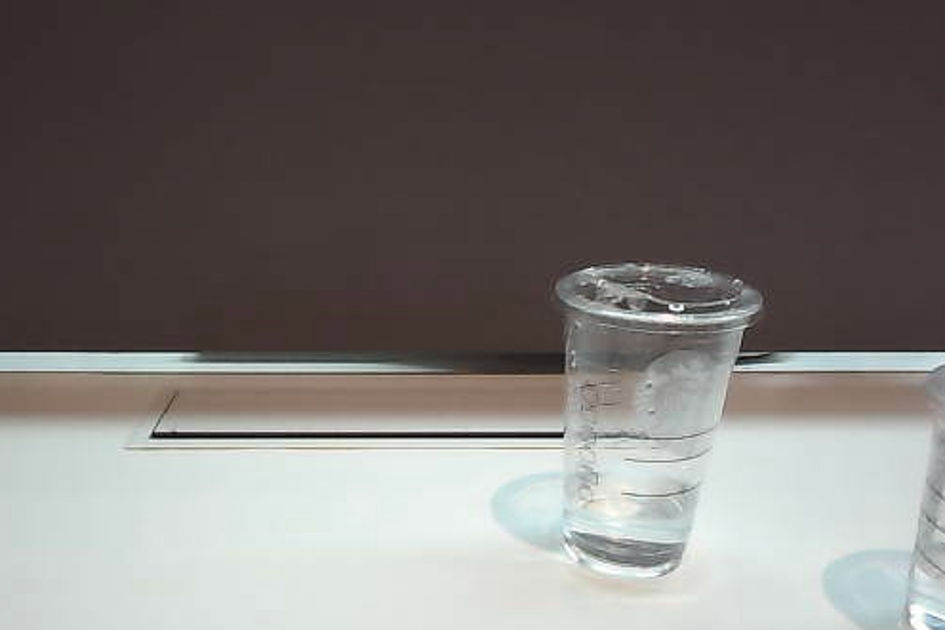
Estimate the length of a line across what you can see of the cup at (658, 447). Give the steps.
Physical span ≈ 16.2 cm
Edge pixels: (658, 265), (658, 573)
Apparent span = 573 - 265 = 308 px
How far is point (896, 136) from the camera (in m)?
0.64
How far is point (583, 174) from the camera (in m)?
0.64
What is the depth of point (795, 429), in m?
0.63
